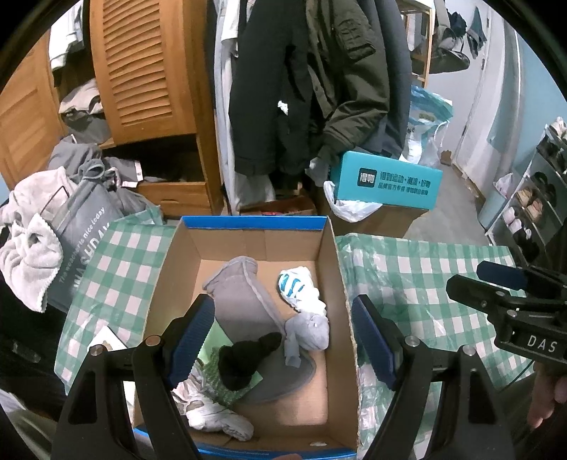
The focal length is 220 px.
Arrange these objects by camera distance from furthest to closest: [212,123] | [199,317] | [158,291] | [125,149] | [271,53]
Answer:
[125,149]
[212,123]
[271,53]
[158,291]
[199,317]

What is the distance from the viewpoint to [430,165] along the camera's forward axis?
543mm

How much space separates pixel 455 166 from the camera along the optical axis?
1420 millimetres

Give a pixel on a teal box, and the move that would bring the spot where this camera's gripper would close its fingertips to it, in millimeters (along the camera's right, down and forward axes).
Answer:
[386, 180], offset (288, -193, 404)

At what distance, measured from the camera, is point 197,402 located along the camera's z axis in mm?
190

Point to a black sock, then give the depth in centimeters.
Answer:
(245, 357), 22.0 centimeters

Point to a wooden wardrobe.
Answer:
[142, 64]

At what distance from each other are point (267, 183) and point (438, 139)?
654 mm

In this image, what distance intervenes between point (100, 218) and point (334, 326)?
58.4cm

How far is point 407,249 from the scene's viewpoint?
0.40 meters

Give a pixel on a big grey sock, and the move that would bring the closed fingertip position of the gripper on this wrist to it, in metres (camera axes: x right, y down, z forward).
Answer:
(241, 301), offset (-0.055, 0.051, 0.154)

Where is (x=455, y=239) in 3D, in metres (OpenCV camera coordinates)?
(0.964, 0.003, 0.931)

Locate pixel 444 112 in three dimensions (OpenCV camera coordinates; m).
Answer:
(0.455, -0.353, 0.401)

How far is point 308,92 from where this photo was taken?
0.47 metres

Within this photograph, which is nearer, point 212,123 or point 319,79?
point 319,79

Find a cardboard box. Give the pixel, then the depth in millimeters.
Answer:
[333, 269], 275 millimeters

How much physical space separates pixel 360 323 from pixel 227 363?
0.19 metres

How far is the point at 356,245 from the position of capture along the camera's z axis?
39.1cm

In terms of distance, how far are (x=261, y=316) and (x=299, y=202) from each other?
59.5 centimetres

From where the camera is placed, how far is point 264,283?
14.16 inches

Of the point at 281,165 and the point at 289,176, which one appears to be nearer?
the point at 281,165

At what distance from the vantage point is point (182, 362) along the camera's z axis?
7.1 cm
